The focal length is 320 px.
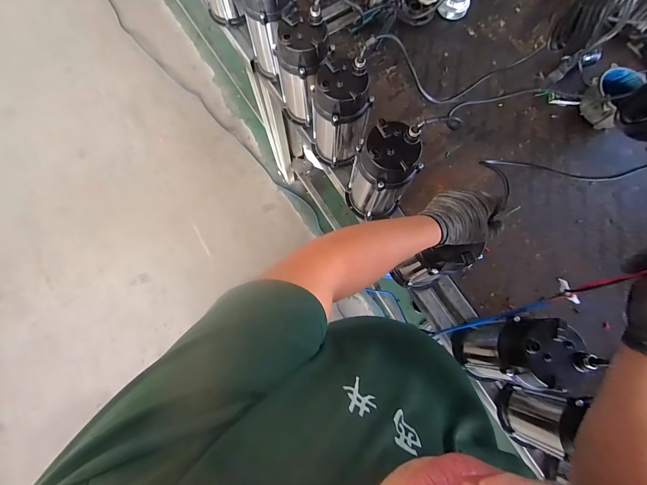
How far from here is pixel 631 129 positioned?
0.565 metres

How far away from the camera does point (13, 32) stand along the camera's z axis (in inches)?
75.81

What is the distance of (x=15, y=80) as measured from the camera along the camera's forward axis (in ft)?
5.830

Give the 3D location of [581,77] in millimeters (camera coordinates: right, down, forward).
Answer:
(749, -479, 941)

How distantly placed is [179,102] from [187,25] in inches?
19.82

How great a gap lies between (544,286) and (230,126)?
1684mm

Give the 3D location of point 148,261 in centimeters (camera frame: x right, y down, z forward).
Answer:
(-86.6, 9.3, 159.9)

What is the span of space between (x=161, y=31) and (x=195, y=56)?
0.295 m

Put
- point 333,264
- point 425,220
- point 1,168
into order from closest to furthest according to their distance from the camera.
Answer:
point 333,264
point 425,220
point 1,168

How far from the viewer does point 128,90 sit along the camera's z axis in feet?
5.968

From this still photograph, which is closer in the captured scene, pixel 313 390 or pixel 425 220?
pixel 313 390

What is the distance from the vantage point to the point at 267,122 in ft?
4.202

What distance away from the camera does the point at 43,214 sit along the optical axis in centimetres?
163.1

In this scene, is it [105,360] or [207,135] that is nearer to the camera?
[105,360]

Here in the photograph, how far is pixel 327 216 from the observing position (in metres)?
1.508

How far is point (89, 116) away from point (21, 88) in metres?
0.412

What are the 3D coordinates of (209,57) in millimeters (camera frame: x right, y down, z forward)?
(-661, -1073, 1881)

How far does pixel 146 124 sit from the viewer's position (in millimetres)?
1769

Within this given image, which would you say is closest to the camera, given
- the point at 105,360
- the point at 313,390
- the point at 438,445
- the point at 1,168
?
the point at 313,390

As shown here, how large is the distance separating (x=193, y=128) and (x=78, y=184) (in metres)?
0.647

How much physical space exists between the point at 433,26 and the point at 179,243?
4.647 ft

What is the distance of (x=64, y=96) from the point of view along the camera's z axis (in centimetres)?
177.9

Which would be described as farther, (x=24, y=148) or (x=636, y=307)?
(x=24, y=148)
